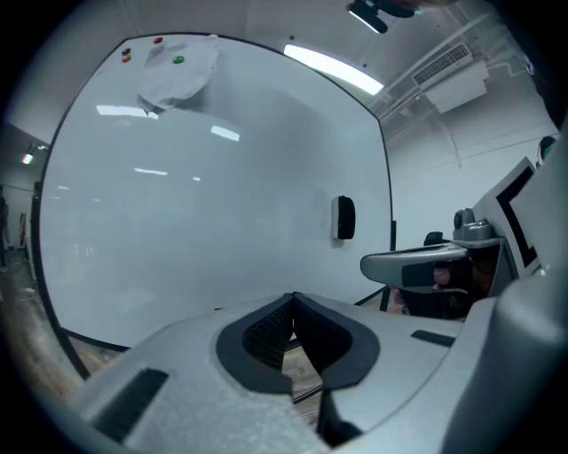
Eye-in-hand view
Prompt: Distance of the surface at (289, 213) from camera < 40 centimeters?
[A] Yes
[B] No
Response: A

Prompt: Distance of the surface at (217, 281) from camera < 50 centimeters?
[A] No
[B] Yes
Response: B

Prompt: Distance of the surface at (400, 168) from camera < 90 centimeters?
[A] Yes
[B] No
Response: B

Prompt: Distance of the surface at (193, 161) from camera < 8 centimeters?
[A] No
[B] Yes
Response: A

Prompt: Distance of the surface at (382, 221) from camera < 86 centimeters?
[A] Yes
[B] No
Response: A

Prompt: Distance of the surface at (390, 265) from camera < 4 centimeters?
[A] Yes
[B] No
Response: B

